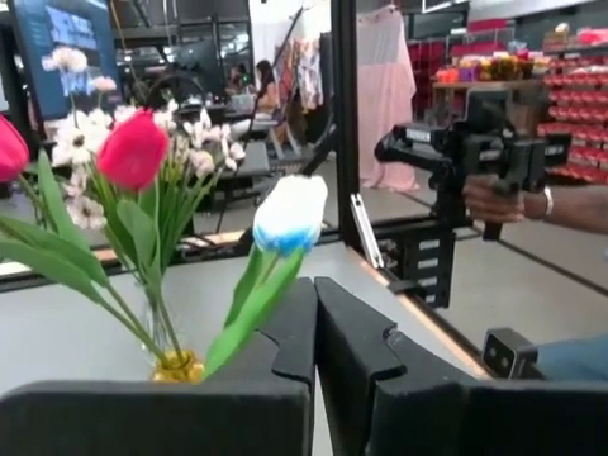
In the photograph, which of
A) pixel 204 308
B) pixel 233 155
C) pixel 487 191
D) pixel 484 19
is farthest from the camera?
pixel 484 19

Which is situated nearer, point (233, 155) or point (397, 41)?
point (233, 155)

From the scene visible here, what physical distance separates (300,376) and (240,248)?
74.8 centimetres

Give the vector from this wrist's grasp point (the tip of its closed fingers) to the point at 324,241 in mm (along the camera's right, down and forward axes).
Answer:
(39, 7, 743)

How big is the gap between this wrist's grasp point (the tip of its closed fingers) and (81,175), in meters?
0.332

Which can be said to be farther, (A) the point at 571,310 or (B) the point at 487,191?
(A) the point at 571,310

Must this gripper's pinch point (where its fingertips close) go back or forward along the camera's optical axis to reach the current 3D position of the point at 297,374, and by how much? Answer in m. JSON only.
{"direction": "back", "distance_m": 0.049}

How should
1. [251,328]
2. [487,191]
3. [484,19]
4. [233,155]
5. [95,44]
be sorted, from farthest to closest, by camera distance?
[484,19] → [95,44] → [487,191] → [233,155] → [251,328]

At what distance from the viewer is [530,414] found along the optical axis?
3.6 cm

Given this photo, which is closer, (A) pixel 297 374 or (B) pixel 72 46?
(A) pixel 297 374

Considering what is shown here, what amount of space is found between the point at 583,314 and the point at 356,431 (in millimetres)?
2491

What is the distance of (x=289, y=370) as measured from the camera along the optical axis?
0.202 ft

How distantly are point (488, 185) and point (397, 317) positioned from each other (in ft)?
1.061

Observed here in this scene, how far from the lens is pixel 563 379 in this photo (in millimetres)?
697

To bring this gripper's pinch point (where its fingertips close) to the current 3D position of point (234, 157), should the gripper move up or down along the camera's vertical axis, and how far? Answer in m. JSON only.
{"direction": "up", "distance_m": 0.096}

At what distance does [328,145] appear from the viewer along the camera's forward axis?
0.787 m

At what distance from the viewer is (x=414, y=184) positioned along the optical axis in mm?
4601

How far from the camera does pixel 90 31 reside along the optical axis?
56.47 inches

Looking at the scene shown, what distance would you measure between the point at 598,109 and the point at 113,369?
13.901ft

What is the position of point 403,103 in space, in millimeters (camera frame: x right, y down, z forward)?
(1034, -1312, 4406)

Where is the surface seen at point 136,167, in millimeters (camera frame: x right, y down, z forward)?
(-93, -33, 221)

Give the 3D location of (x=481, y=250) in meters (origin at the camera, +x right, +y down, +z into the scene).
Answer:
(1.219, 0.153, 2.914)

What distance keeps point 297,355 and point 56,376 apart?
536 millimetres

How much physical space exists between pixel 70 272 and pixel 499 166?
2.255 ft

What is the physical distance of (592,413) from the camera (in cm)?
3.7

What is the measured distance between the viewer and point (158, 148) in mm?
223

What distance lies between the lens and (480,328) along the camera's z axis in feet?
6.575
